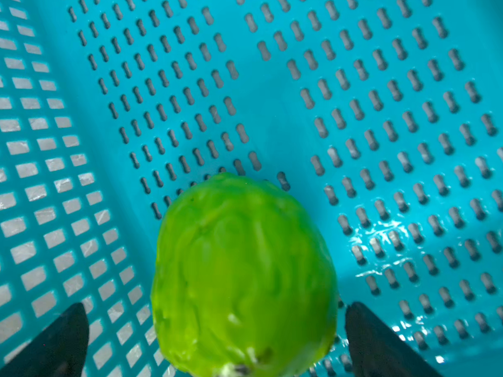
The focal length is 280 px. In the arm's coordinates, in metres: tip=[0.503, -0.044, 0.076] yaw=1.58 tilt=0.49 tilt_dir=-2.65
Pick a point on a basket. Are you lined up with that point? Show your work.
Basket: at (66, 64)
Spot straight below the gripper: (218, 319)
Offset right in the picture ≈ -0.108 m
Offset up in the picture ≈ 0.101 m
Picture right, in the arm's axes = (cos(yaw), sin(yaw)) = (cos(1.58), sin(1.58)) = (-0.009, 1.000)
Picture up, in the arm's axes = (-sin(yaw), cos(yaw)) = (-1.000, -0.009)
Move = offset right * picture right + offset up * picture up = -0.108 * (-0.009, 1.000) + 0.101 * (-1.000, -0.009) = (-0.100, -0.109) m
Target = tip + move = (0.503, -0.044) + (-0.100, -0.109) = (0.403, -0.153) m
Distance to move = sqrt((-0.100)^2 + (-0.109)^2) = 0.148 m
Lined up (within 0.02 m)? 0.148 >= 0.02, so no
